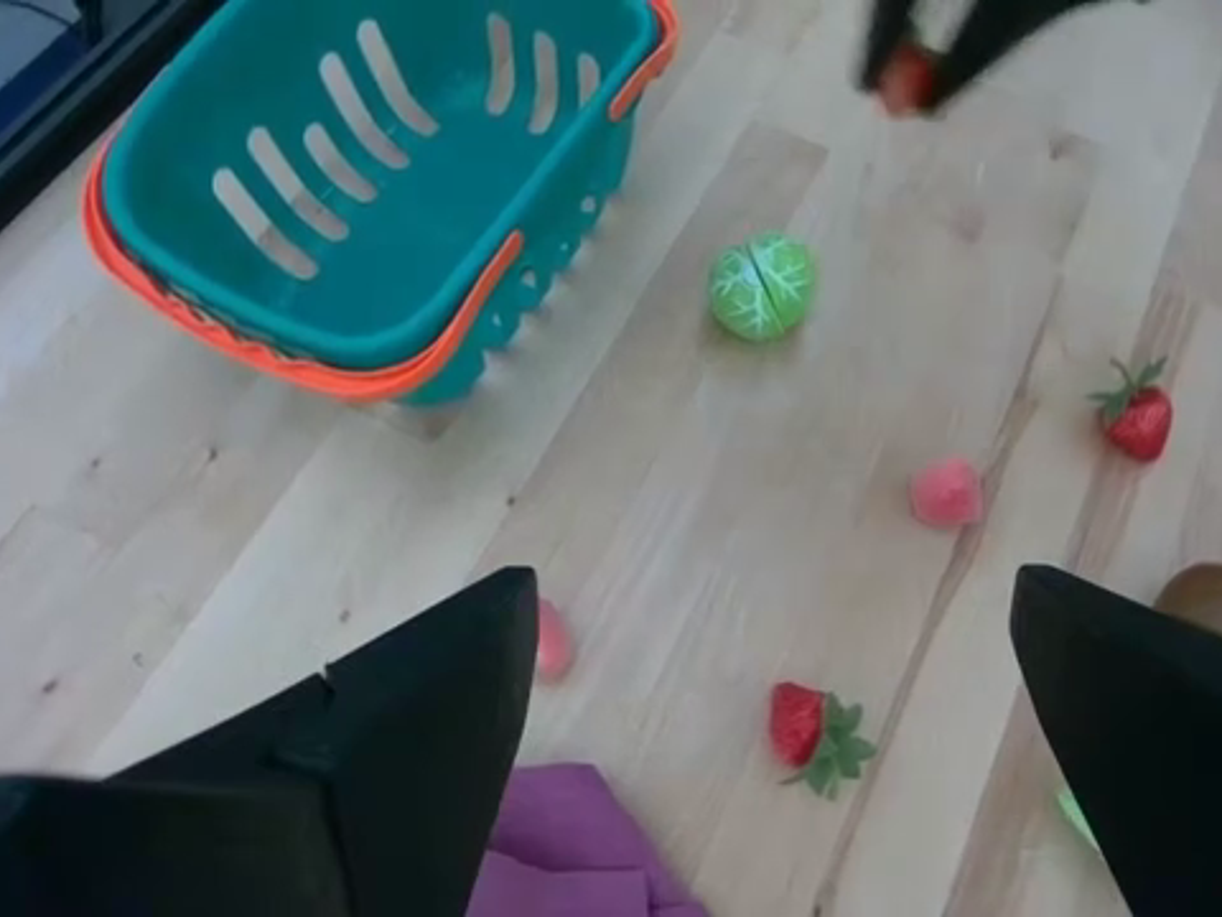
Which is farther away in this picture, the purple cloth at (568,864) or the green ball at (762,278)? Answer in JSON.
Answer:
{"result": "green ball"}
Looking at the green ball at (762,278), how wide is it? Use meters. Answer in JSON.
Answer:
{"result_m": 0.047}
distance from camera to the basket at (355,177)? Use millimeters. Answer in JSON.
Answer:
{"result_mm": 425}
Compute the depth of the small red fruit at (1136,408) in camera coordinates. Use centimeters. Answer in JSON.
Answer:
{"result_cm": 37.8}
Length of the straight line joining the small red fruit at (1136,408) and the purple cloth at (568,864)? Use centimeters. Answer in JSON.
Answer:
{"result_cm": 31.2}
